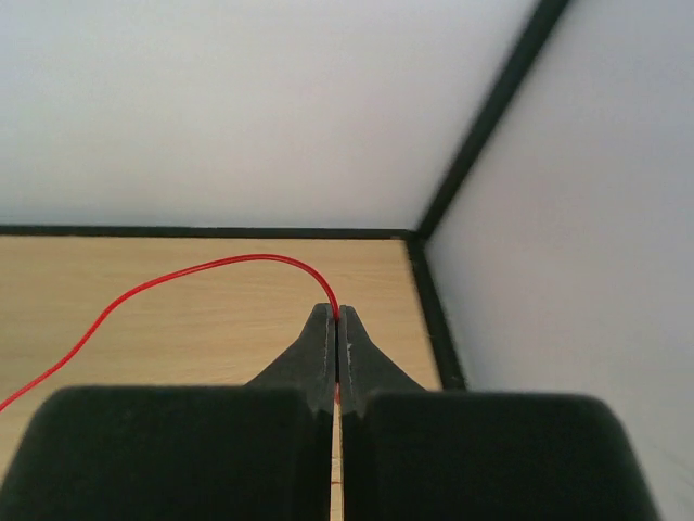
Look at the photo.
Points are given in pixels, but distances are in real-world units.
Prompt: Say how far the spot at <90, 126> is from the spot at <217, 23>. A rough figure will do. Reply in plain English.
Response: Measured point to point, the spot at <90, 126> and the spot at <217, 23> are 23 cm apart.

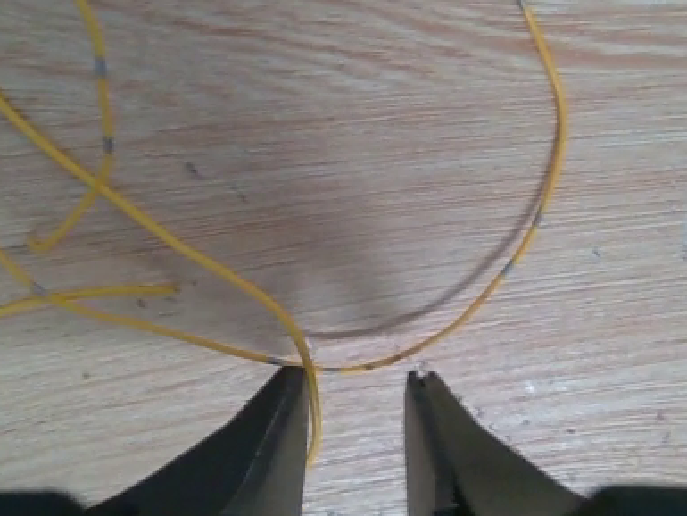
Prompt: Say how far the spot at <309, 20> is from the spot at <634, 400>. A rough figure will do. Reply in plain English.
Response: Measured point to point, the spot at <309, 20> and the spot at <634, 400> are 12 cm apart.

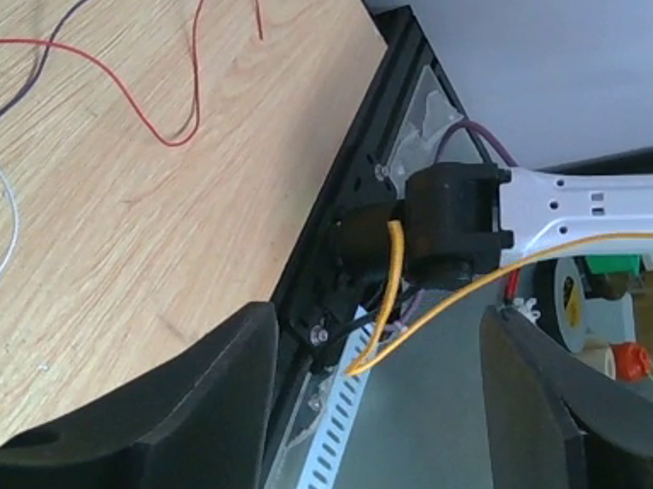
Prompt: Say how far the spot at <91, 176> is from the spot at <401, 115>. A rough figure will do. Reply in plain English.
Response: Measured point to point, the spot at <91, 176> and the spot at <401, 115> are 37 cm apart.

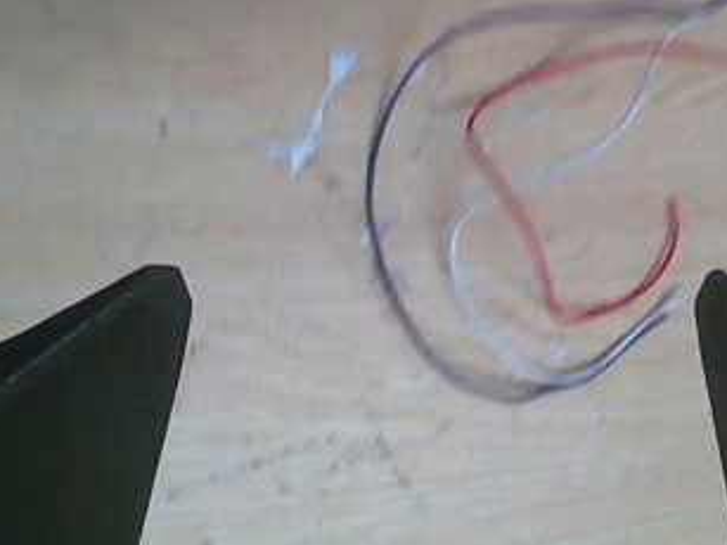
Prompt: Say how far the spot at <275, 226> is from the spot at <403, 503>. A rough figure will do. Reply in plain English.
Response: Measured point to point, the spot at <275, 226> and the spot at <403, 503> are 10 cm apart.

